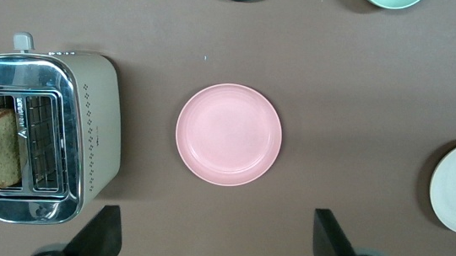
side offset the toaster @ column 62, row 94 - 231 millimetres to the left.
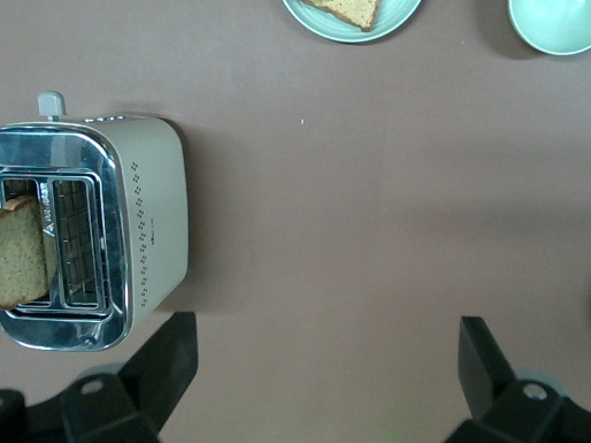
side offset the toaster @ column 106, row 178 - 243 millimetres to the left.
